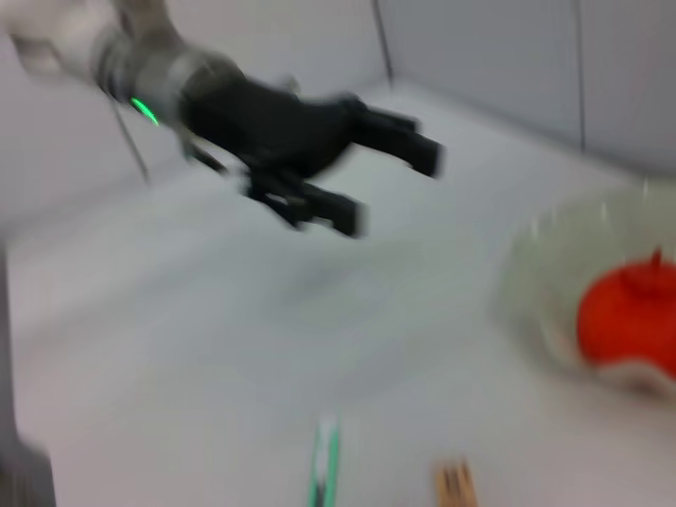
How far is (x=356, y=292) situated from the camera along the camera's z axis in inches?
22.01

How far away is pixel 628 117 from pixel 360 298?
308 mm

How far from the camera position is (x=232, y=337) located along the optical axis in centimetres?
54.6

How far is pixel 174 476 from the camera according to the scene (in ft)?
1.437

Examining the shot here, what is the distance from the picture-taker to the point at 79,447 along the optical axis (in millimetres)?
481

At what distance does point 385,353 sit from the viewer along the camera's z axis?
489 mm

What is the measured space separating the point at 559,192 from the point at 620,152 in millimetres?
81

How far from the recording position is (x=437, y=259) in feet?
1.877

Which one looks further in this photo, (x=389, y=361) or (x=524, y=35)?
(x=524, y=35)

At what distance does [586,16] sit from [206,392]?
1.547ft

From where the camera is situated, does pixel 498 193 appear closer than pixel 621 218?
No

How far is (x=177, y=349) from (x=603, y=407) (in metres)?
0.338

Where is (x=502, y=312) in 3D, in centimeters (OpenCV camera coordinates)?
(12.2, 4.4, 49.8)

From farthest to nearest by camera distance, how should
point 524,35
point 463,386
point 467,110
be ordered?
point 467,110, point 524,35, point 463,386

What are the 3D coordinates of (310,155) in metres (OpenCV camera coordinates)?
(-0.021, -0.061, 0.392)

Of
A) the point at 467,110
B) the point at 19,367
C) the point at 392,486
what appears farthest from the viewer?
the point at 467,110

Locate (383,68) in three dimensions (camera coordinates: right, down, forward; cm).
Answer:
(5.9, -28.4, 97.6)

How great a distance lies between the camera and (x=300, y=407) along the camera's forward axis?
463 millimetres

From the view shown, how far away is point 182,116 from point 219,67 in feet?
0.136

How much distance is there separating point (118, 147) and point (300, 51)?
281mm

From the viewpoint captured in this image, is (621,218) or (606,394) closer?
(606,394)

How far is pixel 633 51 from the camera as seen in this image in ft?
1.851

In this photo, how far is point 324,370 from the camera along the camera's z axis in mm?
489
